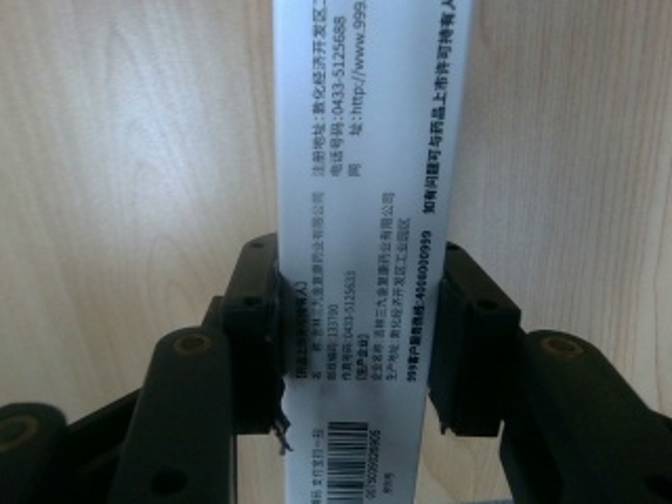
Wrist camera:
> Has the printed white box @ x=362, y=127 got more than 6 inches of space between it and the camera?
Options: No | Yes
No
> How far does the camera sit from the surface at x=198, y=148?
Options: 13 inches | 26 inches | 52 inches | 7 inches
7 inches
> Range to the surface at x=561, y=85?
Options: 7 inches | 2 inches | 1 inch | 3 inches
7 inches
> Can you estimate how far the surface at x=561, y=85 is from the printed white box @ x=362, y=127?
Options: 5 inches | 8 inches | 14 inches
5 inches
